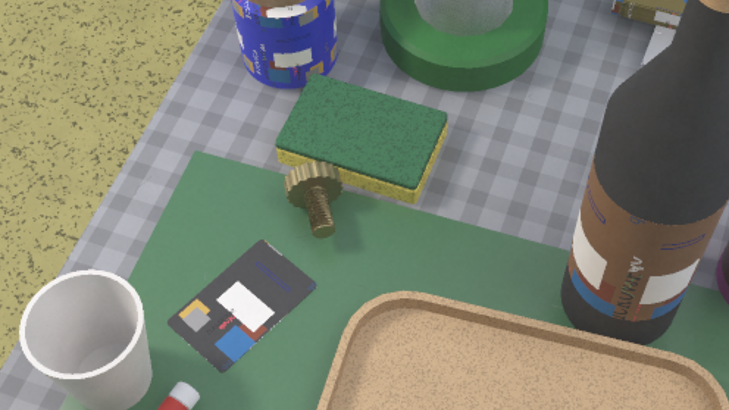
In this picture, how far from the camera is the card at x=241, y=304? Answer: It's 70.8 centimetres away.
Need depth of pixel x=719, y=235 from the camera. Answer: 72.5 centimetres or so.
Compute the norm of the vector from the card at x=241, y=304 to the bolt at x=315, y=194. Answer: Best guess: 8.7 centimetres.
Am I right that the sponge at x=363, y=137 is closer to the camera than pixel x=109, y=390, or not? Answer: No.
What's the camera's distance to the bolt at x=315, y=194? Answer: I'd estimate 72.3 centimetres.
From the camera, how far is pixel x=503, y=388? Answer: It's roughly 66.7 centimetres from the lens.
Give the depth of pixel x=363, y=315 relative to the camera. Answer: That's 68.3 centimetres.
